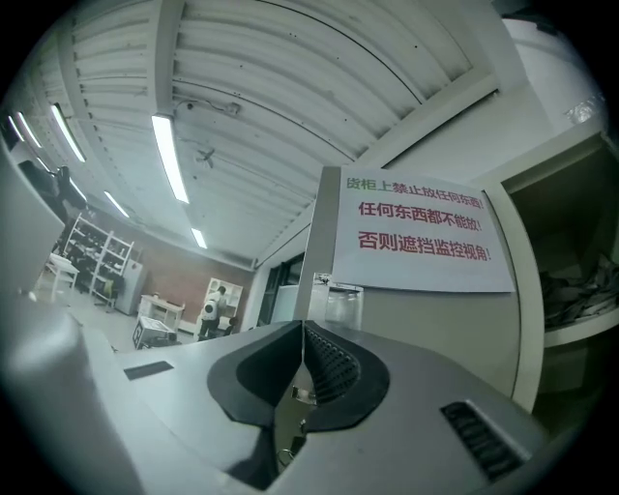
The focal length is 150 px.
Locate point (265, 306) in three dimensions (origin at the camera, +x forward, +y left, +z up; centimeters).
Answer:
(349.6, 104.9, -150.5)

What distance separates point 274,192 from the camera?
1.79m

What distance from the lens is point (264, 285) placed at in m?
3.91

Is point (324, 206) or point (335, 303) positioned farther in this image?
point (324, 206)

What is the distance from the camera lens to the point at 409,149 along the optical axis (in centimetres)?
81.5

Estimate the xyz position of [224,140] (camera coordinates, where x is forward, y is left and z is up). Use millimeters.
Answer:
(1152, 819, 1077)

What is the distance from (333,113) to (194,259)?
496.9cm

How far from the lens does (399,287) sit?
0.12 metres

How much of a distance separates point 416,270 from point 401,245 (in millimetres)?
28

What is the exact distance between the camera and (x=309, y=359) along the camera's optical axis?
0.10m

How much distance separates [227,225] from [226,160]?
1.73 meters

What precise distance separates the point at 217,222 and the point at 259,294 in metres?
2.15

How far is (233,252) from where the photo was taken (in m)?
4.52

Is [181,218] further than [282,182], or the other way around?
[181,218]

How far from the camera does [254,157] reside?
52.20 inches

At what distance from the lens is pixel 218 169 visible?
4.943 ft

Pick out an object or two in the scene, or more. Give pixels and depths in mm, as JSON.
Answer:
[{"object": "printed notice", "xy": [419, 232], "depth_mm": 128}]

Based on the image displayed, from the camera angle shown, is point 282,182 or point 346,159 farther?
point 282,182
